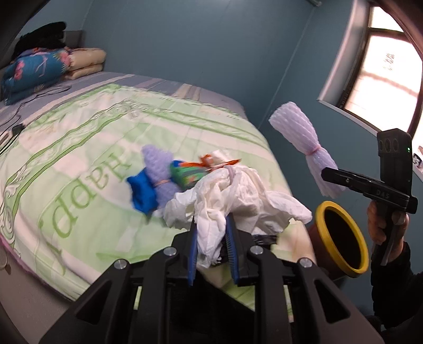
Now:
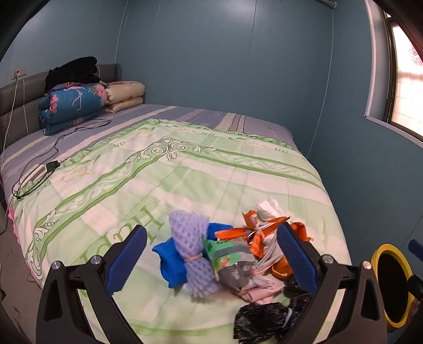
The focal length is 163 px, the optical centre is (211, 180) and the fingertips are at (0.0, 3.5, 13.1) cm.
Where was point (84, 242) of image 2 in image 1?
[57, 187]
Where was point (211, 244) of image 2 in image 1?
[178, 169]
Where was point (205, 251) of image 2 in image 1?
[172, 177]
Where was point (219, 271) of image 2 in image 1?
[188, 185]
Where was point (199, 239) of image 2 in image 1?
[167, 167]
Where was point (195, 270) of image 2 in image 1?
[166, 191]
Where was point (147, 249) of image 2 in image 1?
[118, 186]
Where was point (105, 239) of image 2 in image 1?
[78, 181]
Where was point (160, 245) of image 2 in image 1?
[132, 176]
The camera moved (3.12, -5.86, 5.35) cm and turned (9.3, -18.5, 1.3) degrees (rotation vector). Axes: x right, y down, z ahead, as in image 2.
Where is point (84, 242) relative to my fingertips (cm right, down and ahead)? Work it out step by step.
Same point in image 1: (57, 187)
Lens distortion: too large to triangulate
Depth ≈ 21.5 cm
Right of the camera ≈ -23.5 cm
Down from the camera ≈ 11.5 cm
Offset = (right, down, depth) - fingertips = (-23.5, 11.5, 21.5) - (0.0, 3.5, 13.1) = (-23.5, 8.0, 8.4) cm
Would the fingertips close on that exact spot? no
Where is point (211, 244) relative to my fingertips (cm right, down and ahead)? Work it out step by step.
Same point in image 1: (178, 169)
Lens distortion: too large to triangulate
Depth ≈ 20.0 cm
Right of the camera ≈ 0.0 cm
Down from the camera ≈ 8.3 cm
Offset = (right, down, depth) - fingertips = (0.0, 8.3, 20.0) - (0.0, 3.5, 13.1) = (0.0, 4.8, 6.9) cm
Would the fingertips close on that exact spot? no
